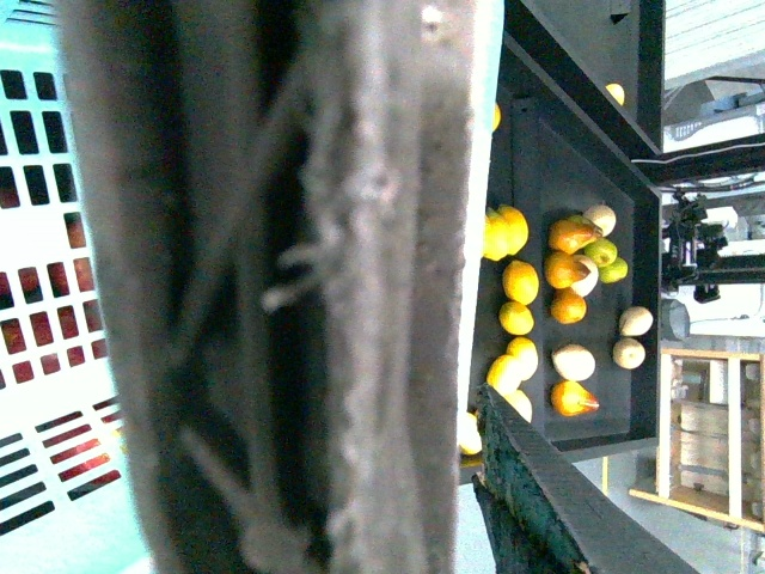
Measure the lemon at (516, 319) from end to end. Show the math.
True size ≈ 6.8 cm
Edges: (502, 305), (528, 331)
Apparent size = √((528 - 502)² + (331 - 305)²) = 37 px
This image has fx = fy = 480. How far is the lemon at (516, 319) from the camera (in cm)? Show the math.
Distance = focal length × true size / apparent size = 480 × 6.8 / 37 = 88.2 cm
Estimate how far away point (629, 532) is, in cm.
6.2
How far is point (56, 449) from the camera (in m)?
0.264
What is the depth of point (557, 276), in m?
0.943
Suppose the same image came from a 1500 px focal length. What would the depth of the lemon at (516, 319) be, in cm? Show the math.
Distance = focal length × true size / apparent size = 1500 × 6.8 / 37 = 275.7 cm
